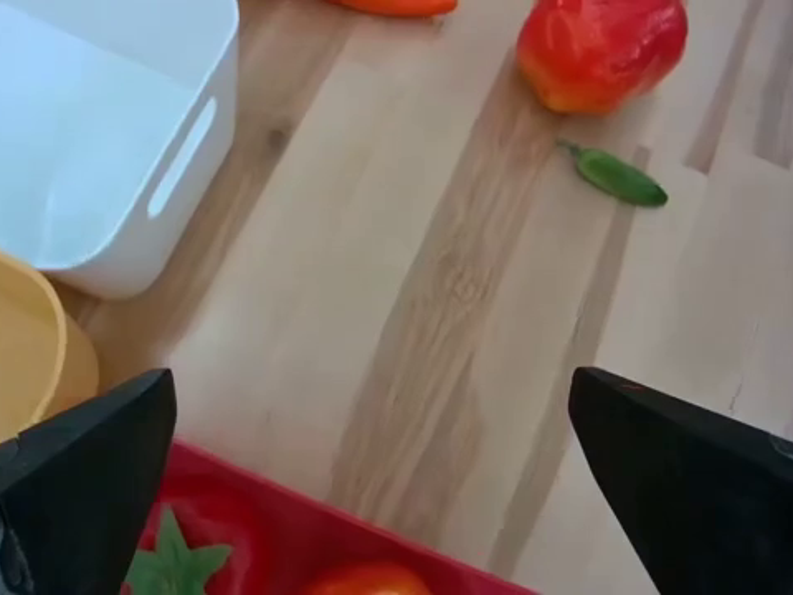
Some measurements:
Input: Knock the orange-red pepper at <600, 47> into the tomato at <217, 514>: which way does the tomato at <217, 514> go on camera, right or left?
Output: left
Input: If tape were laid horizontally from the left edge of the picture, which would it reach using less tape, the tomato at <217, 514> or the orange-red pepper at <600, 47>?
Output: the tomato
